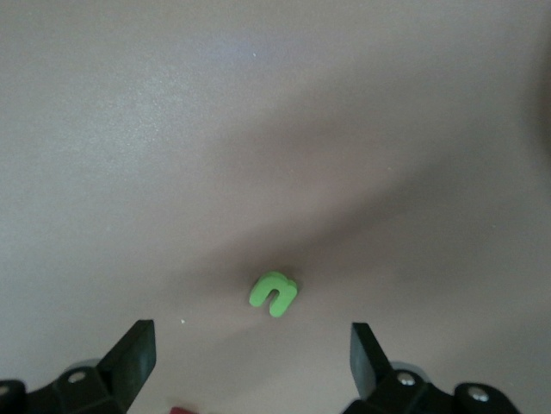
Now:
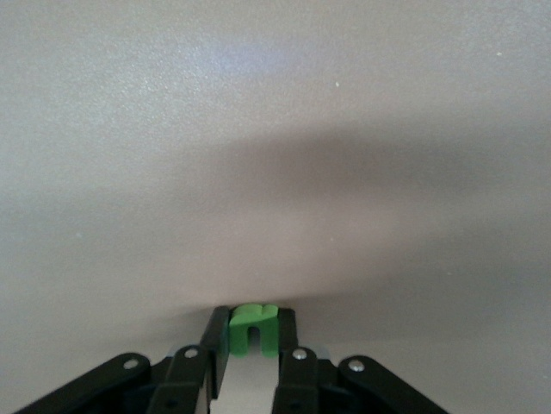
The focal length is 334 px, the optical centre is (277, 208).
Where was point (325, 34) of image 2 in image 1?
[233, 22]
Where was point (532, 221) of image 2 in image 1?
[436, 107]
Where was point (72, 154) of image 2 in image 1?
[85, 171]
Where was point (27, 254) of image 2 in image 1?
[76, 257]
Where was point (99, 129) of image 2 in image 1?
[98, 146]
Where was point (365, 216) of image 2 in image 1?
[310, 145]
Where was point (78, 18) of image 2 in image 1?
[59, 71]
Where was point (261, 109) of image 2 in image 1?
[207, 92]
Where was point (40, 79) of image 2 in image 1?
[46, 124]
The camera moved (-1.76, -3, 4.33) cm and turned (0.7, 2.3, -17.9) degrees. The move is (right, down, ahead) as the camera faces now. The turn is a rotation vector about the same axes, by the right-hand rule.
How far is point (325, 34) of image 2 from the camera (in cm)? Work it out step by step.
Same point in image 1: (233, 22)
Lens distortion: small
Without the rotation = (233, 22) rotated by (-0.7, -2.3, 17.9) degrees = (278, 20)
Shift in x = 278 - 325 = -47 px
Pixels from centre = 278 - 277 = 1 px
Depth = (focal length * move right - pixels from centre * move ahead) / shift = (334 * (-1.76) - 1 * 4.33) / (-47) = (-587.84 - 4.33) / (-47) = -592.17 / (-47) = 12.6 cm
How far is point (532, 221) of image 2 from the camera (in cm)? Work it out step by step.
Same point in image 1: (436, 107)
Lens distortion: small
Without the rotation = (436, 107) rotated by (-0.7, -2.3, 17.9) degrees = (442, 164)
Shift in x = 442 - 532 = -90 px
Pixels from centre = 442 - 277 = 165 px
Depth = (focal length * move right - pixels from centre * move ahead) / shift = (334 * (-1.76) - 165 * 4.33) / (-90) = (-587.84 - 714.45) / (-90) = -1302.29 / (-90) = 14.5 cm
